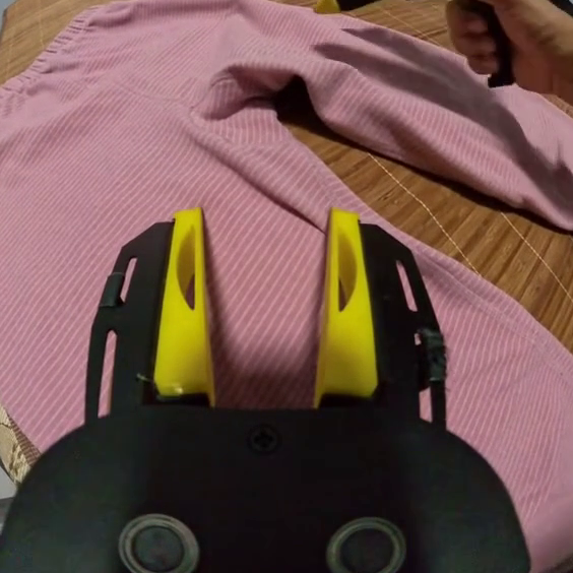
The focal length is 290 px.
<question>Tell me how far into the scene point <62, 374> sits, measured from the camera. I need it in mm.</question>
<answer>150 mm</answer>
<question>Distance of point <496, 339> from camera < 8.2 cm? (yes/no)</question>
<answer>no</answer>
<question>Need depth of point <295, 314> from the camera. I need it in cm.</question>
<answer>17.4 cm</answer>
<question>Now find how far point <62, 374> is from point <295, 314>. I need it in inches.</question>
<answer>6.2 in</answer>
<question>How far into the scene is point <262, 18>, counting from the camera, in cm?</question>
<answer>24.0 cm</answer>
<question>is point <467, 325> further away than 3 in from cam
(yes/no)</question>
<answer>yes</answer>
